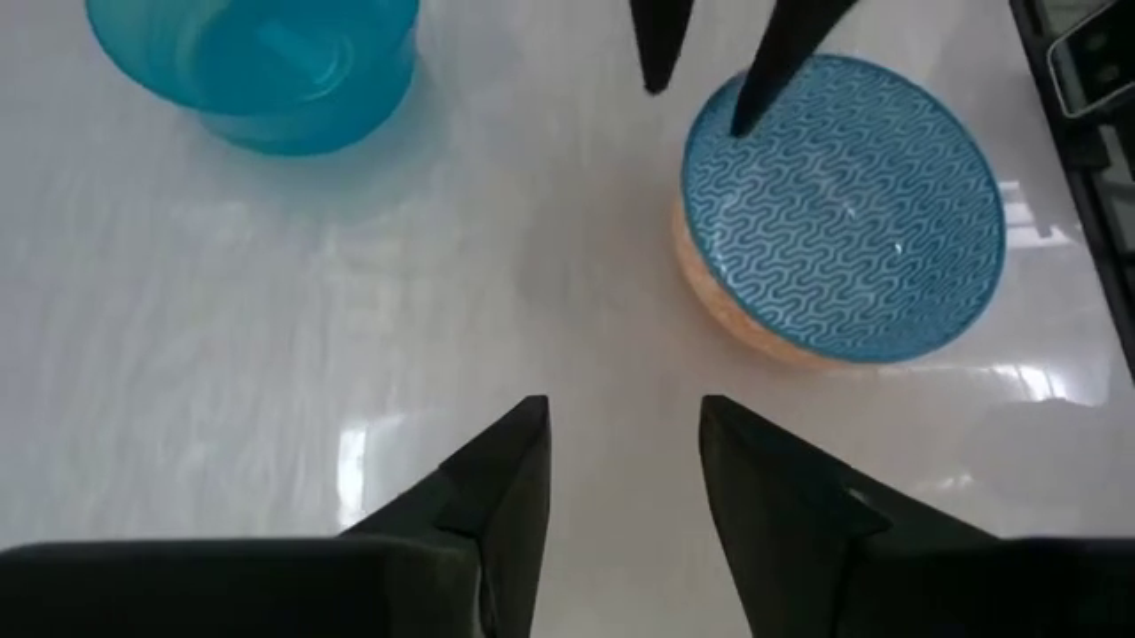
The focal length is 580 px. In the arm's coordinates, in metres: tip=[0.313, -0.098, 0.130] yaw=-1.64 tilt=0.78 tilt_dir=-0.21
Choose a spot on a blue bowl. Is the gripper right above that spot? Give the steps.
Blue bowl: pixel (845, 218)
Going straight down, the gripper lands at: (556, 502)
Error right in the picture ≈ 0.114 m
Error up in the picture ≈ 0.109 m
Picture right, in the arm's axes = (cos(yaw), sin(yaw)) = (cos(-1.64), sin(-1.64)) = (-0.069, -0.998)
Picture up, in the arm's axes = (-sin(yaw), cos(yaw)) = (0.998, -0.069)
Move = error right × picture right + error up × picture up = 0.114 × (-0.069, -0.998) + 0.109 × (0.998, -0.069) = (0.101, -0.121) m
Target = tip + move = (0.313, -0.098) + (0.101, -0.121) = (0.414, -0.219) m
Length of the move = √(0.101² + (-0.121)²) = 0.158 m
Lined up (within 0.02 m)? 0.158 ≥ 0.02, so no
